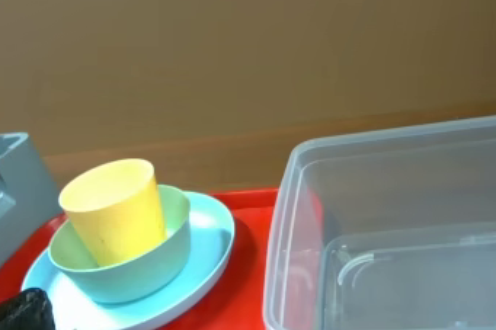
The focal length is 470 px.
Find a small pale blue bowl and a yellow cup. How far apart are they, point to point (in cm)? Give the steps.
Small pale blue bowl: at (117, 284), depth ≈ 35.1 cm
Yellow cup: at (111, 201), depth ≈ 35.1 cm
Difference in the image plane ≈ 6.2 cm
Depth difference = 35.1 - 35.1 = 0.0 cm
Total distance = √(difference in the image plane² + depth difference²) = √(6.2² + 0.0²) = 6.2 cm
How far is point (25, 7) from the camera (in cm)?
61.3
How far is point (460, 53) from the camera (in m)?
0.568
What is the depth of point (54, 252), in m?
0.370
